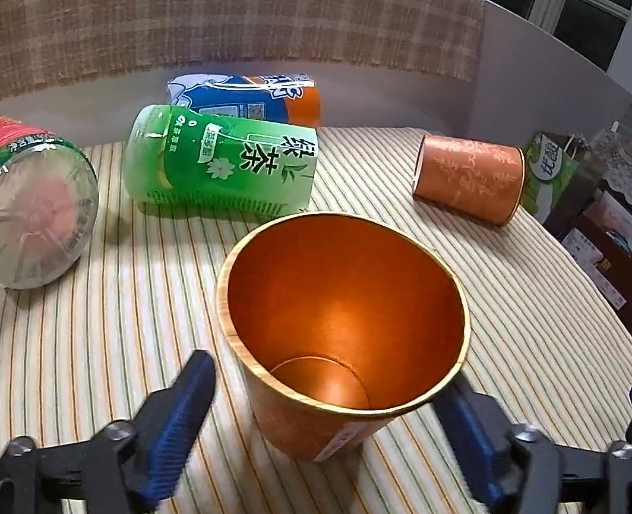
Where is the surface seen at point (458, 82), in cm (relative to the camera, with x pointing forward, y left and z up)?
(44.4, -19.9, 24.7)

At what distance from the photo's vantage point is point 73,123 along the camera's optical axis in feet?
0.88

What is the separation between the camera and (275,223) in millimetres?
118

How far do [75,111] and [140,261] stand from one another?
0.614 feet

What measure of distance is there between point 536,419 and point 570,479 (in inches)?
5.90

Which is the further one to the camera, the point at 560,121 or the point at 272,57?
the point at 560,121

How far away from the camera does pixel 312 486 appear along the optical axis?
13.5cm

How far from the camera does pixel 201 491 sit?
0.405 feet

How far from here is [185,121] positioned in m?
0.20

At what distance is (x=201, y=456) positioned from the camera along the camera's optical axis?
0.14 m

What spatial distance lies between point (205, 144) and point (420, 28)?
312mm

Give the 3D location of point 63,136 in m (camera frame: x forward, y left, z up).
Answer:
(0.270, 0.237, 0.115)

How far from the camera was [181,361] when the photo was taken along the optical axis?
165 mm

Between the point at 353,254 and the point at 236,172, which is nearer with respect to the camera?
the point at 353,254

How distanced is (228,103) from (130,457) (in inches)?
9.99

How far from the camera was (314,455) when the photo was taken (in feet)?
0.42

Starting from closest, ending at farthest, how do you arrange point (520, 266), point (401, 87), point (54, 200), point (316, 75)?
point (54, 200) → point (520, 266) → point (316, 75) → point (401, 87)

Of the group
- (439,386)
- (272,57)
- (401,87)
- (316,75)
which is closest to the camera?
(439,386)

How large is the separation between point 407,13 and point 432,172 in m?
0.21

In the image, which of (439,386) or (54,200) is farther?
(54,200)

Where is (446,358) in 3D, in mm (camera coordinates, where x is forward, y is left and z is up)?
(101, -39, -30)

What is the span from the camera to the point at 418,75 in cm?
40.8

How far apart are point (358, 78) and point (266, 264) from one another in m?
0.34
